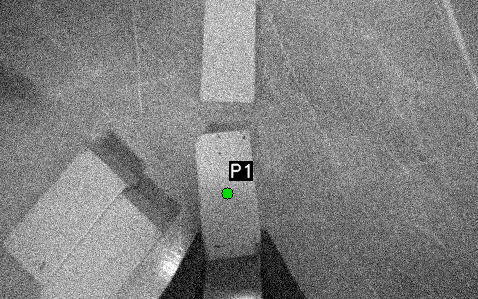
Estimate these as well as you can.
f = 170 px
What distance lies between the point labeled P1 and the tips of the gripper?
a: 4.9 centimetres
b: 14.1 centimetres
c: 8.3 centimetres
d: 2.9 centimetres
d
